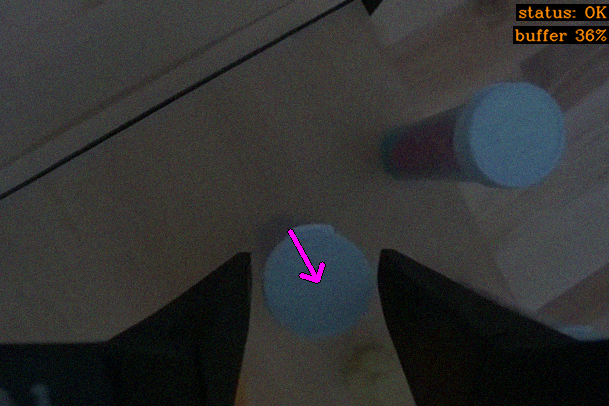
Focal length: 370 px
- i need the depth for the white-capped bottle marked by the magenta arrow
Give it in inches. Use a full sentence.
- The distance from the camera to the white-capped bottle marked by the magenta arrow comes out to 3.6 inches.
